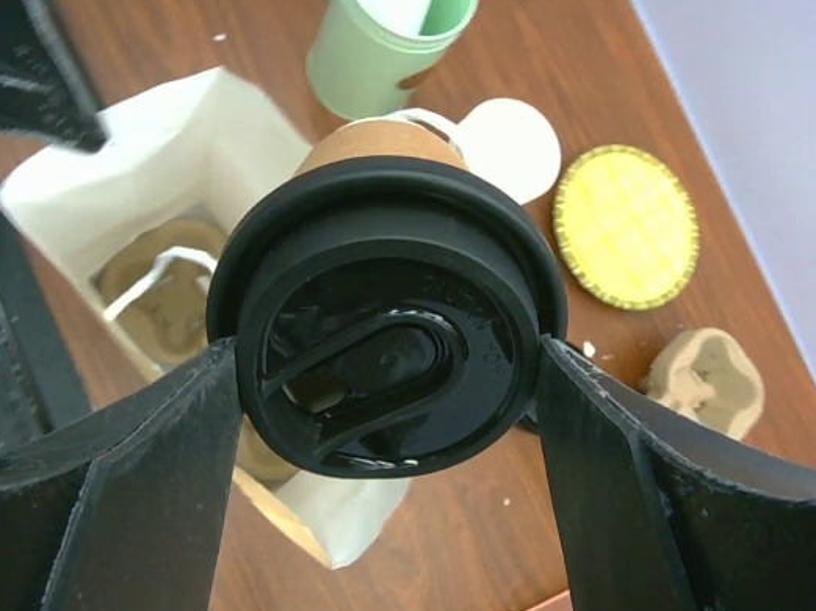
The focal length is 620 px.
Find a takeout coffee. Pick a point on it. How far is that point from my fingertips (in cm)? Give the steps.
Where the fingertips would meet: at (388, 341), depth ≈ 14.9 cm
Takeout coffee: at (386, 336), depth ≈ 13.9 cm
Forward = object depth − fingertip depth = 13.9 − 14.9 = -1.0 cm
Right of the fingertips ≈ -0.1 cm
Down from the fingertips ≈ -0.2 cm
Distance = √(forward² + right² + down²) = √((-1.0)² + (-0.1)² + (-0.2)²) = 1.0 cm
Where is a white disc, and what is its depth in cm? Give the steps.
Pixel: (516, 148)
Opposite edges: (473, 109), (550, 186)
Size in the image = √((550 − 473)² + (186 − 109)²) = 109 px
Actual size ≈ 9.1 cm
Distance from the camera = focal length × actual size ÷ size in the image = 620 × 9.1 ÷ 109 = 51.8 cm
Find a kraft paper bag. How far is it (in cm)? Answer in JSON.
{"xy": [179, 155], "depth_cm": 31.1}
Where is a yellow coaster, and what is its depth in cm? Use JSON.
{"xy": [627, 226], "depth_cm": 66.1}
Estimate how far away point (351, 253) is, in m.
0.124
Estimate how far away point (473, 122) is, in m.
0.504
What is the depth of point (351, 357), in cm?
14.2
